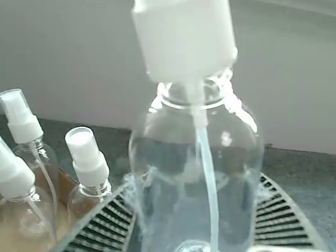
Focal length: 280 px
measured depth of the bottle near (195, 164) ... 10 cm
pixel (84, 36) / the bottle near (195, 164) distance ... 39 cm
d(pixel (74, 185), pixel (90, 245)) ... 25 cm
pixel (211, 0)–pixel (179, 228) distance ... 8 cm
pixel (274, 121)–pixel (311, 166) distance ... 10 cm
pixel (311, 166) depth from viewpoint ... 48 cm
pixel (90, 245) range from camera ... 9 cm
